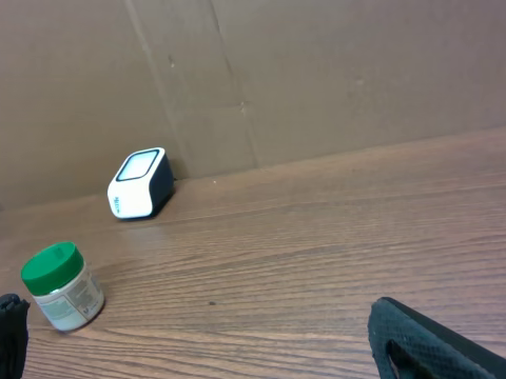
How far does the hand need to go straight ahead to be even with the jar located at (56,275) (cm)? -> 22.1
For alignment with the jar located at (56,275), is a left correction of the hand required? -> Yes
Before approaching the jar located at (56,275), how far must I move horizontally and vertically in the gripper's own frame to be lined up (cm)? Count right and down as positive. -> (-16.3, 16.6)
